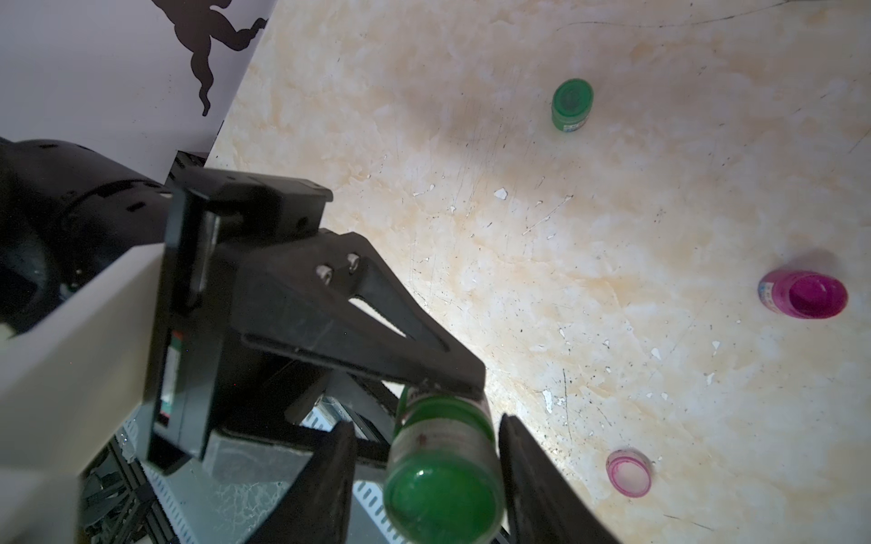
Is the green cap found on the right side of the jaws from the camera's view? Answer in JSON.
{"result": true}
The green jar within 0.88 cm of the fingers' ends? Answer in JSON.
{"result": false}
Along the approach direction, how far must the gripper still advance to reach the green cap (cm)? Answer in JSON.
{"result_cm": 24}
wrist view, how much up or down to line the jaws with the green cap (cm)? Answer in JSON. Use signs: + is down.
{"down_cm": -9}
